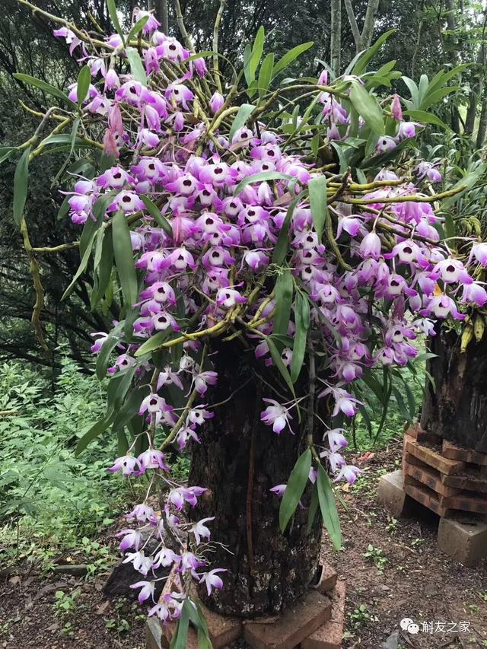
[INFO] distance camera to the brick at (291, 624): 151.8 centimetres
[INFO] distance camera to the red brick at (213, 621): 152.3 centimetres
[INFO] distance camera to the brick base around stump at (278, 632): 149.8 centimetres
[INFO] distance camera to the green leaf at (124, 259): 107.8 centimetres
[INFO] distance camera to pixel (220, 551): 151.0 centimetres
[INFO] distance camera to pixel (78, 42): 119.8 centimetres
